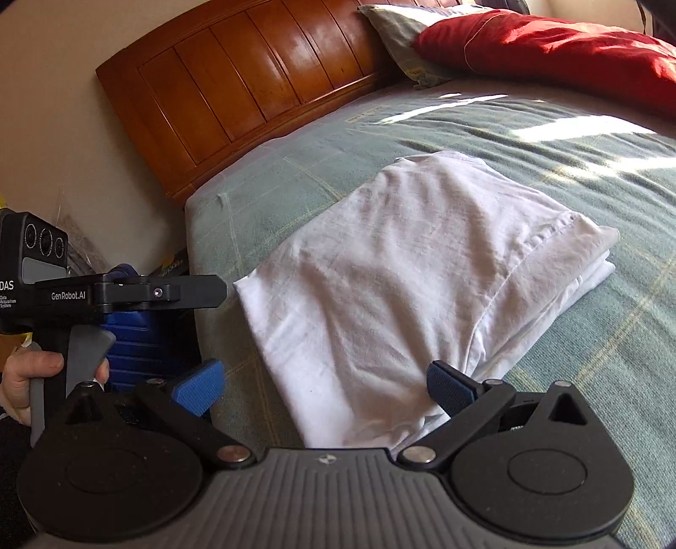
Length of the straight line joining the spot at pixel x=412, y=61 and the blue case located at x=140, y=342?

About 1117 millimeters.

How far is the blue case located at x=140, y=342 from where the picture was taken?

About 684 millimeters.

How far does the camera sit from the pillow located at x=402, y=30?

About 736 millimeters.

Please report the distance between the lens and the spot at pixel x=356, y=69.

About 861 millimeters.

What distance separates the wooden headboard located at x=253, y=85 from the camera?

About 784 millimeters.

